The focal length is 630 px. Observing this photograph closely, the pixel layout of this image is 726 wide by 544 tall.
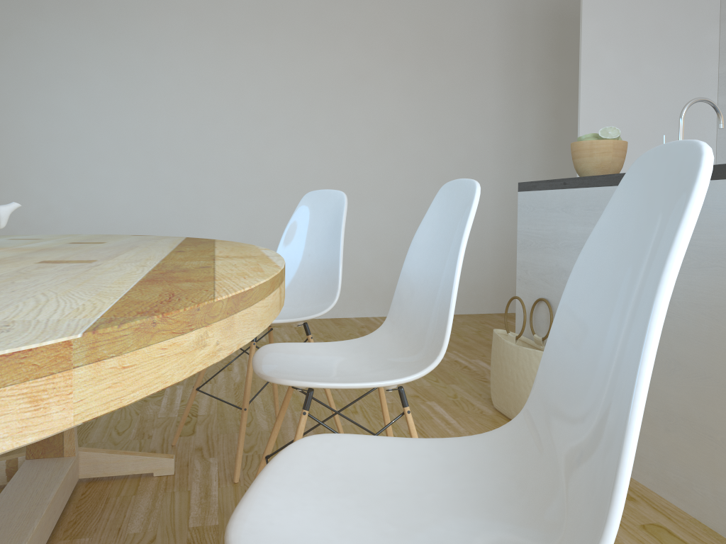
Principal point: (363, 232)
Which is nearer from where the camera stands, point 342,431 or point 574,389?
point 574,389

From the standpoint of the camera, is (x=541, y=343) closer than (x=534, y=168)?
Yes

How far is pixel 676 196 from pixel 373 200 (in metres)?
4.21

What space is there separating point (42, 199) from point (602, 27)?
3.80 meters

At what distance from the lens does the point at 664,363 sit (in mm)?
1808

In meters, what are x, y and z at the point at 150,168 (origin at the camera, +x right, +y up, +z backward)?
(-1.51, 0.46, -4.46)

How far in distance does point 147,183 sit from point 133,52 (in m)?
0.93

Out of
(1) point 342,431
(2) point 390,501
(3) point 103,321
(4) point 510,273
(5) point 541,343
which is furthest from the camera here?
(4) point 510,273

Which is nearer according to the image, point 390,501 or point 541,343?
point 390,501

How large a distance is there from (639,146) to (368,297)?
2.20m

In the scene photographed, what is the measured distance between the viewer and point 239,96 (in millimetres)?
4585

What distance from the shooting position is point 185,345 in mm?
588

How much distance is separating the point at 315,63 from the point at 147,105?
125 cm

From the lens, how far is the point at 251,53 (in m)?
4.59

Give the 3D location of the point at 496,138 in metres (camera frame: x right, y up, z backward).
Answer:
(1.08, 0.76, -5.06)

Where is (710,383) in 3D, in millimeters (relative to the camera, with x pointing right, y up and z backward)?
(908, -396, -1642)

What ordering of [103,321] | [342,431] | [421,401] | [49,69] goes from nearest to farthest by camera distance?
[103,321] < [342,431] < [421,401] < [49,69]

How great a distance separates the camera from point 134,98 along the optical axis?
4419mm

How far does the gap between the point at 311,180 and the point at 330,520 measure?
407 centimetres

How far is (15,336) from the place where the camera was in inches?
17.9

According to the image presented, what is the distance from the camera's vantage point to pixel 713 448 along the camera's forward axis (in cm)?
163

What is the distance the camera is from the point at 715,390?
1624mm

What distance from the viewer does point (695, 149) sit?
2.04 feet
